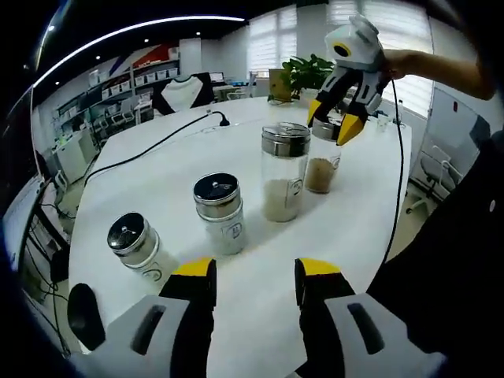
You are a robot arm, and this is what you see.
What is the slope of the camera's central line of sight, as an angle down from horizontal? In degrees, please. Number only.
39
